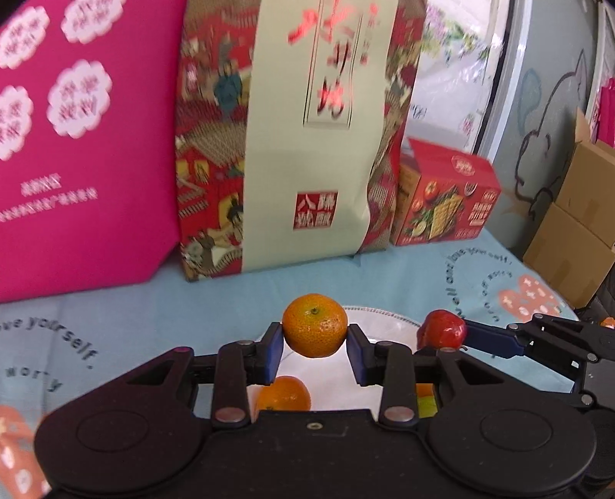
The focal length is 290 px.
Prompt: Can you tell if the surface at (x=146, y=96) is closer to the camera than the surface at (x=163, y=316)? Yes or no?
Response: yes

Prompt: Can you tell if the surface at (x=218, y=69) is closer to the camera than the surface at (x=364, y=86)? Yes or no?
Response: yes

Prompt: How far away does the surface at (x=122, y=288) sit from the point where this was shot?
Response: 24.4 centimetres

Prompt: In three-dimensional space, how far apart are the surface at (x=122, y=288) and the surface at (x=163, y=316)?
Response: 6.3 centimetres

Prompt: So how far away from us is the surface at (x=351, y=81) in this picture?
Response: 21.3 centimetres

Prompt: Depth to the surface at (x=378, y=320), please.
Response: 25.4 centimetres

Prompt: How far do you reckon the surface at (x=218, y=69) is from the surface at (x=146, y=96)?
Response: 7.6 centimetres

